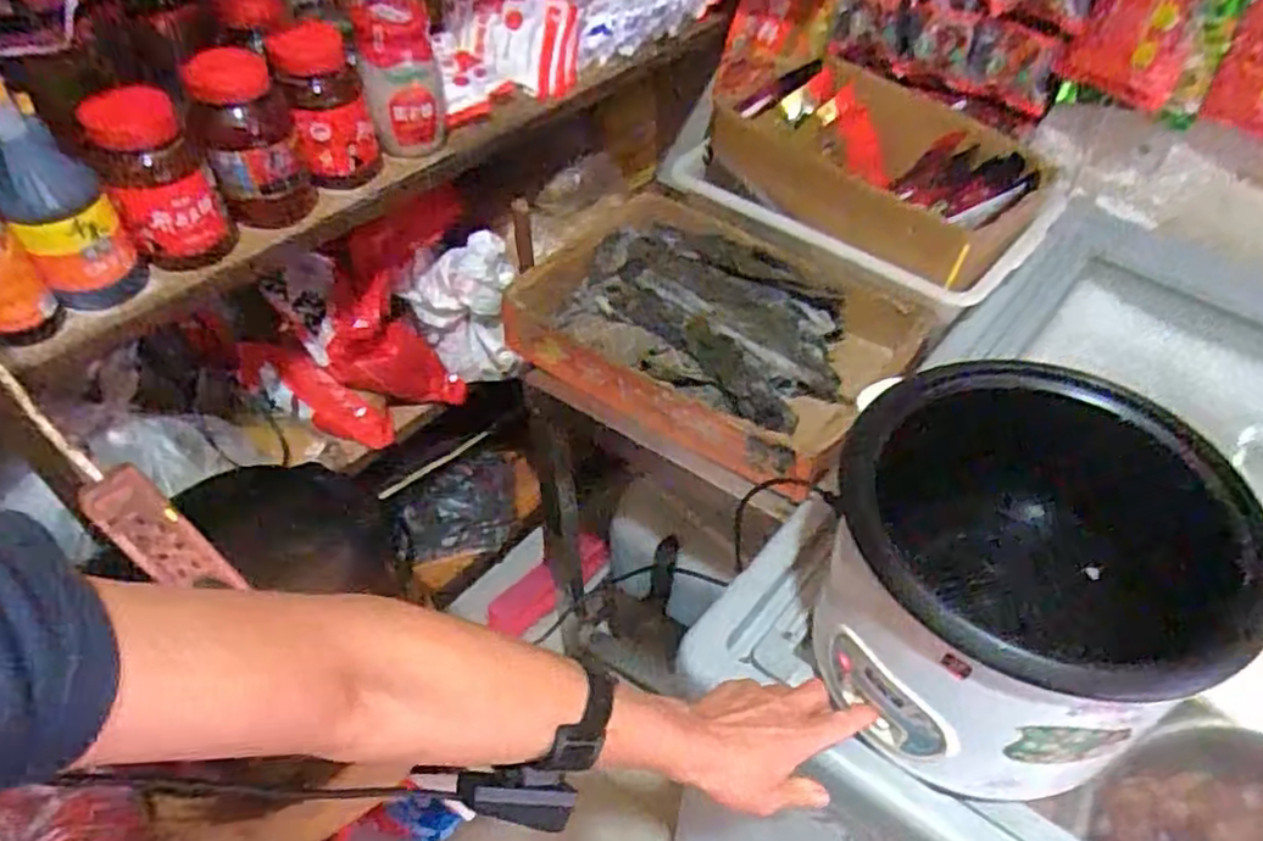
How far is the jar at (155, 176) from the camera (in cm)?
82.9
